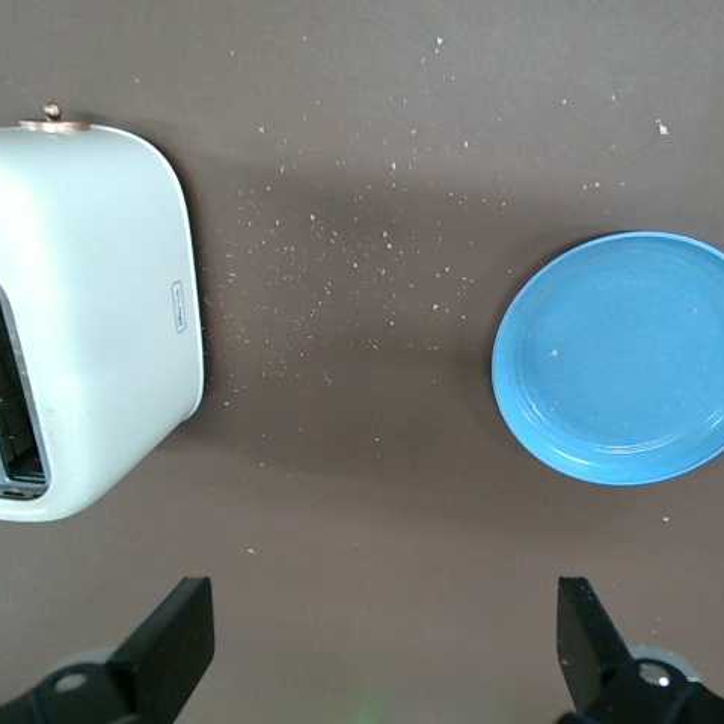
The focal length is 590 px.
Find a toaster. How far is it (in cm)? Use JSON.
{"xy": [68, 325], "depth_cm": 30.8}
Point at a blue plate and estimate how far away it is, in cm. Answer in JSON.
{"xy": [635, 350], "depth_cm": 43.2}
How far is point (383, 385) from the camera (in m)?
0.473
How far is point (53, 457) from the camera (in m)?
0.329
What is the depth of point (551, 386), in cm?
45.0
